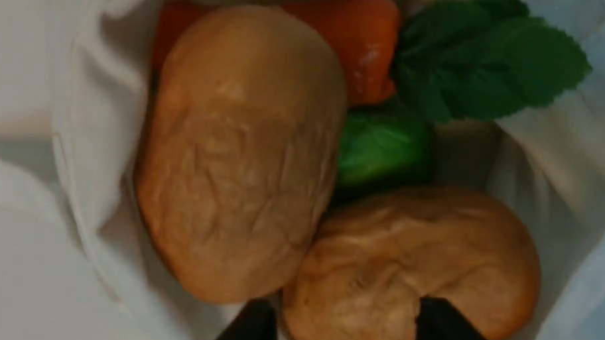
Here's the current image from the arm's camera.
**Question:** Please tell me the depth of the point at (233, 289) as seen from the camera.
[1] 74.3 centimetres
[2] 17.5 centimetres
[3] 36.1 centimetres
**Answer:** [2] 17.5 centimetres

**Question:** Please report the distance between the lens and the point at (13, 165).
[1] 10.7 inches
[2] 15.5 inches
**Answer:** [1] 10.7 inches

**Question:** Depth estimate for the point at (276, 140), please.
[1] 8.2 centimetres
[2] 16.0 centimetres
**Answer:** [2] 16.0 centimetres

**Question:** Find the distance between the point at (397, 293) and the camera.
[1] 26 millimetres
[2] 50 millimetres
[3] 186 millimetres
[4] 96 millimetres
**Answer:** [3] 186 millimetres

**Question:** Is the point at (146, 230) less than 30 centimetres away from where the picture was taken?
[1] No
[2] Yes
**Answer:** [2] Yes

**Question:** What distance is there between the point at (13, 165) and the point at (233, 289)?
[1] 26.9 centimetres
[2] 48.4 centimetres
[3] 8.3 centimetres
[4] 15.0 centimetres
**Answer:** [4] 15.0 centimetres

